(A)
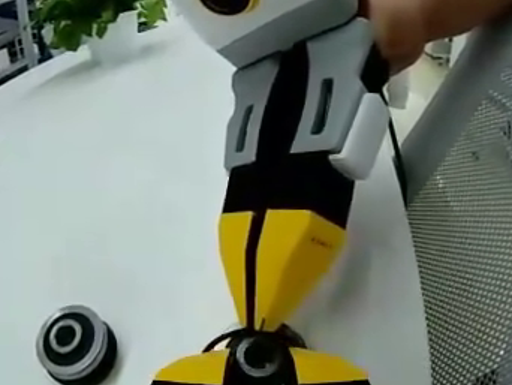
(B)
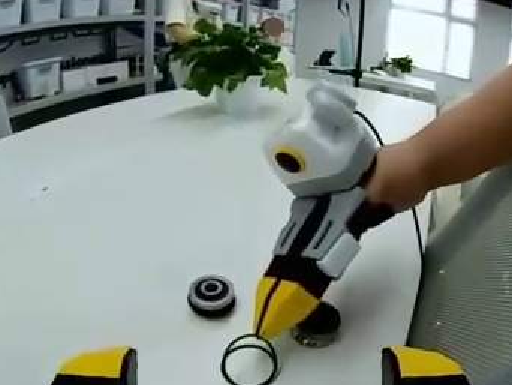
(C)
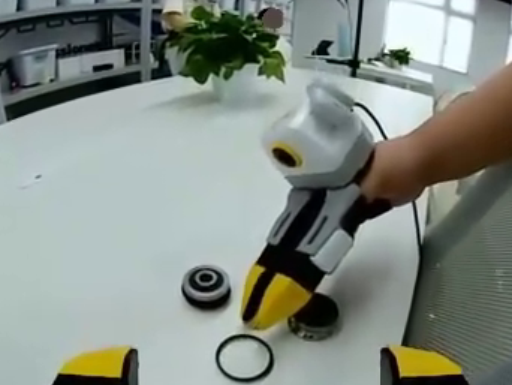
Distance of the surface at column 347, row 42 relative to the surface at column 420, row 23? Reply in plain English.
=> Straight-line distance, the surface at column 420, row 23 to the surface at column 347, row 42: 3531 mm.
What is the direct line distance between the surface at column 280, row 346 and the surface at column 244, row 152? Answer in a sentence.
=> The Euclidean distance from the surface at column 280, row 346 to the surface at column 244, row 152 measures 410 mm.
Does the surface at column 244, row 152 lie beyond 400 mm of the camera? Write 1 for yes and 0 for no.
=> 1
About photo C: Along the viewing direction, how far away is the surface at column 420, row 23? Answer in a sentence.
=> Along the camera's viewing axis, the surface at column 420, row 23 is 4231 mm out.
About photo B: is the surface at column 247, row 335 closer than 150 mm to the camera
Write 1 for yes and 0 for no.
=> 0
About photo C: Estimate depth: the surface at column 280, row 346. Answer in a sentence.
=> The camera sees the surface at column 280, row 346 at a depth of 232 mm.
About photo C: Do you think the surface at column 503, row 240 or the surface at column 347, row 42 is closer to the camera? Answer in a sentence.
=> Between the surface at column 347, row 42 and the surface at column 503, row 240, the nearer to the camera turns out to be the surface at column 503, row 240.
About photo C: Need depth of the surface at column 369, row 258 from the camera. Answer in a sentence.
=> The estimated depth of the surface at column 369, row 258 from the camera is 333 mm.
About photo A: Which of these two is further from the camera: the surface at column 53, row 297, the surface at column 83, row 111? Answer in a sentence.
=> Comparing the surface at column 53, row 297 with the surface at column 83, row 111, the object at greater depth is the surface at column 83, row 111.
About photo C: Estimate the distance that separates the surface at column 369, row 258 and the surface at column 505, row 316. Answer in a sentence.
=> The straight-line distance between the surface at column 369, row 258 and the surface at column 505, row 316 is 171 mm.
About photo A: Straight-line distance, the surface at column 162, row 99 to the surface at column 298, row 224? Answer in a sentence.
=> Measured point to point, the surface at column 162, row 99 and the surface at column 298, row 224 are 369 mm apart.
